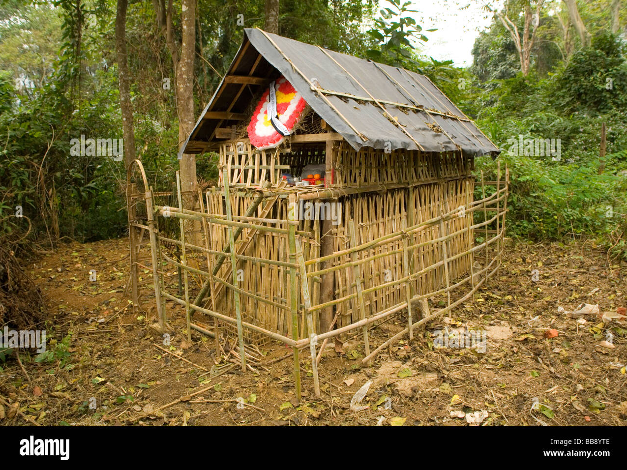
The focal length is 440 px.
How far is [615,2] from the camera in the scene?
18.4m

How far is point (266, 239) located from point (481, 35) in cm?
2714

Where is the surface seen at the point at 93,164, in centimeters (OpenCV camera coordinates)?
(-564, -180, 1129)

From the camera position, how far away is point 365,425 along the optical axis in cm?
404

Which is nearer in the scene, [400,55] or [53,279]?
[53,279]

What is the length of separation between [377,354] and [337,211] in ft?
6.03

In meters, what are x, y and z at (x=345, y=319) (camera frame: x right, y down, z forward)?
(0.41, 1.08, 5.64)

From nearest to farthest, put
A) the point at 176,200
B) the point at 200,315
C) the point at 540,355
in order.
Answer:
the point at 540,355, the point at 200,315, the point at 176,200

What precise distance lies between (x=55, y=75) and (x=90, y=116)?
119 cm

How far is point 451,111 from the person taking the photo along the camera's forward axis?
366 inches

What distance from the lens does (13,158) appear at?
9.21m

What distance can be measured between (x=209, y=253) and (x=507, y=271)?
622 cm

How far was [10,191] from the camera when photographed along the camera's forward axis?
9.17 m

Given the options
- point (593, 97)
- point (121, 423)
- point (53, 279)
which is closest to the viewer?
point (121, 423)

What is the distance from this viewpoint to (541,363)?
5.10 meters

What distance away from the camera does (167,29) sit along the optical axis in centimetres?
888

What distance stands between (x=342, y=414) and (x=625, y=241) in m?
7.27

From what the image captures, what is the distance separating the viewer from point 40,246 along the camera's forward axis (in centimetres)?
978

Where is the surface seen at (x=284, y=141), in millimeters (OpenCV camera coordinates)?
(-373, -1221, 5759)

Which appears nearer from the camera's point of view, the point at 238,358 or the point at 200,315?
the point at 238,358

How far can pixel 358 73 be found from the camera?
712 centimetres

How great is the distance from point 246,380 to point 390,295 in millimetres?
2586

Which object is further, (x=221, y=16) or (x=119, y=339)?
(x=221, y=16)
